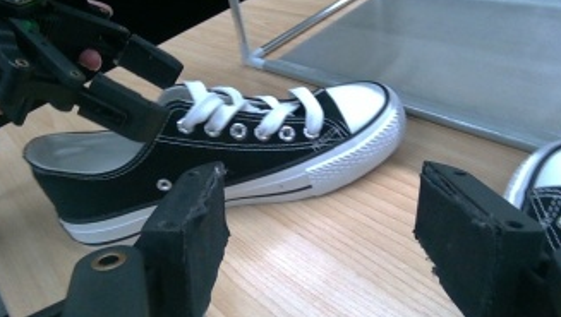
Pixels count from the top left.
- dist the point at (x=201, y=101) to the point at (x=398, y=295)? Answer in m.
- 0.161 m
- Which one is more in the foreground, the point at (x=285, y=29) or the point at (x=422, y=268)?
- the point at (x=422, y=268)
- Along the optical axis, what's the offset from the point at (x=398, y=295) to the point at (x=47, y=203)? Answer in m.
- 0.120 m
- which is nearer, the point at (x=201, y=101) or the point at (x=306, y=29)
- the point at (x=201, y=101)
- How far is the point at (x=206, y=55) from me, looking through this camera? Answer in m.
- 0.471 m
